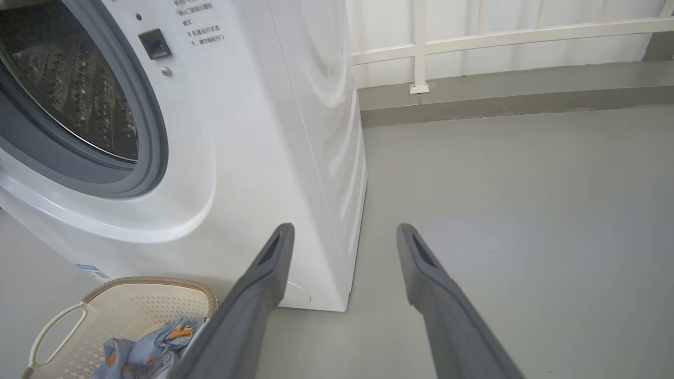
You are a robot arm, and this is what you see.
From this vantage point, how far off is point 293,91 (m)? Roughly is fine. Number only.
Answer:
0.24
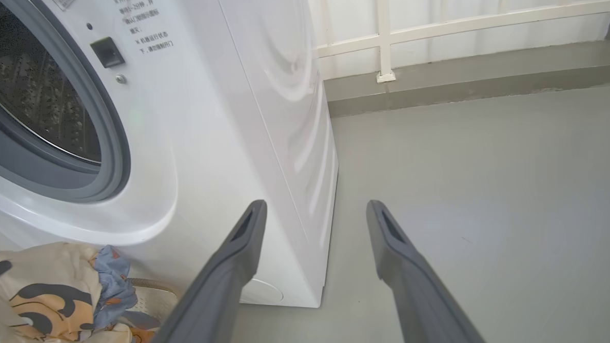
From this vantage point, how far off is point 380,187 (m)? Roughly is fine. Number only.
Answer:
0.62
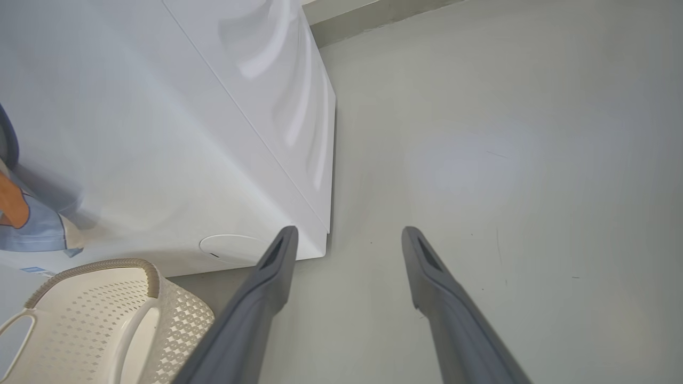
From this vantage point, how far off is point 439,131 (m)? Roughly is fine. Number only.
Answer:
0.47
